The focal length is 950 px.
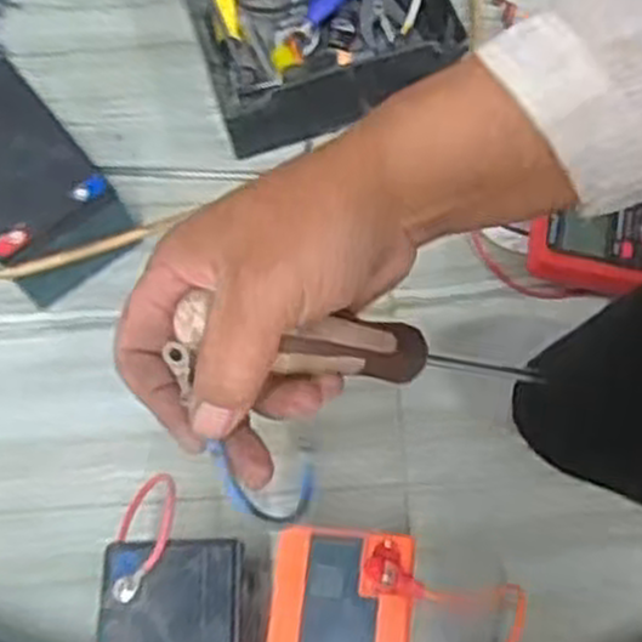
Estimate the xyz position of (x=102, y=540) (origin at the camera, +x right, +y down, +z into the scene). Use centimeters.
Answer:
(-16.4, 16.6, 74.7)

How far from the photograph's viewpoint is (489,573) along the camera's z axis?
720 mm

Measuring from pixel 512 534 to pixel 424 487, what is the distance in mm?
76

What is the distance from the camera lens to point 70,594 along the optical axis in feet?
2.397

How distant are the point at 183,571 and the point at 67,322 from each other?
1.047 feet

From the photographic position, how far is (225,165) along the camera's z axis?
84.1 centimetres

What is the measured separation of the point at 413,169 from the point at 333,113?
1.595ft

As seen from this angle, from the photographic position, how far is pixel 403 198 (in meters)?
0.354

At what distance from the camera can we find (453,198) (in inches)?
14.04

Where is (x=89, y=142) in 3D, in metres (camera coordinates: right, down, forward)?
(-0.202, -0.158, 0.856)

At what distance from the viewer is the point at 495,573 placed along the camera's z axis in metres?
0.720

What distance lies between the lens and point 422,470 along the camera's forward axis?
743 millimetres

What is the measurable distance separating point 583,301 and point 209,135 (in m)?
0.356

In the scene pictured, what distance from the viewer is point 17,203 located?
735 millimetres

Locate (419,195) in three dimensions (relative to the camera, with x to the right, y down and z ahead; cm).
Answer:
(3.8, -4.7, 35.5)

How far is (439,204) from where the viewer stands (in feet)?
1.173
